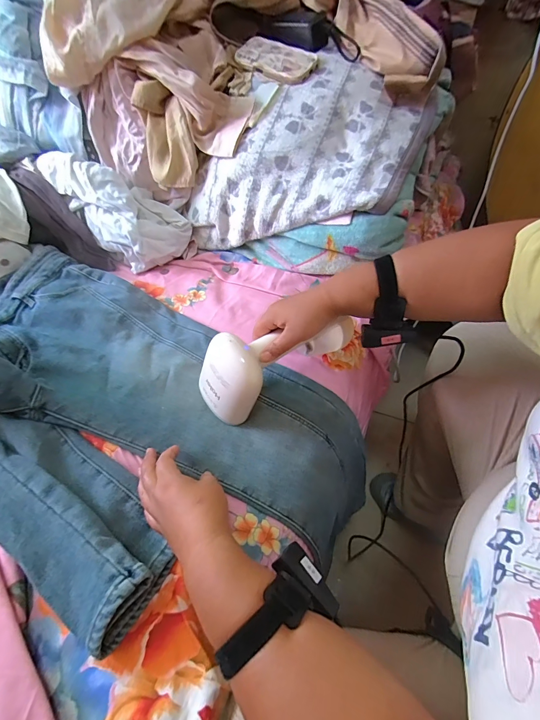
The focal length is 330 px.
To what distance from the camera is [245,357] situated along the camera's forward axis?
0.422 meters

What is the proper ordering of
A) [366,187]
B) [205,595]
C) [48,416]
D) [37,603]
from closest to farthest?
1. [205,595]
2. [37,603]
3. [48,416]
4. [366,187]

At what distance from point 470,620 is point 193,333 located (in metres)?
0.495

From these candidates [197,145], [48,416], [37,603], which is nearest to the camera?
[37,603]

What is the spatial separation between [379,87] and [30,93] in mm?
704

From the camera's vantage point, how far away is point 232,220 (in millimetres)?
671

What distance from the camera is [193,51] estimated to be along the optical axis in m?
0.696

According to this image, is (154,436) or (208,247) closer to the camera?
(154,436)

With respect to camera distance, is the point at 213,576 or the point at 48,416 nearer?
the point at 213,576

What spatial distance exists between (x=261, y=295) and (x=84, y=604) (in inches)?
19.74

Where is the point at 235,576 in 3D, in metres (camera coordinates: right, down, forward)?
(-0.029, 0.185, 0.286)

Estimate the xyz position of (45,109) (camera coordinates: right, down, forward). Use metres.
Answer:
(-0.472, -0.526, 0.702)

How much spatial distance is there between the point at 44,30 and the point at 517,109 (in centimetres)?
101.6

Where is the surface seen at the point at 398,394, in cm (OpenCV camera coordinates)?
(40.7, 11.1, 105.6)

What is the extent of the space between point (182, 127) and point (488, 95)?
87.9 cm

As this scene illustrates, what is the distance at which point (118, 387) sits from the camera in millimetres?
505

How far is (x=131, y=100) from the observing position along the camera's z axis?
659 mm

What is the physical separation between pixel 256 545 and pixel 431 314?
34.8cm

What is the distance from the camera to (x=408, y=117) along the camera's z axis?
0.649 meters

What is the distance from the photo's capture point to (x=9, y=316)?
1.937 ft

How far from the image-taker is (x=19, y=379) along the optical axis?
463mm

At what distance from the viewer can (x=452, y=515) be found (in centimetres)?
71.3

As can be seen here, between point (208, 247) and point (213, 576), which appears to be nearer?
point (213, 576)
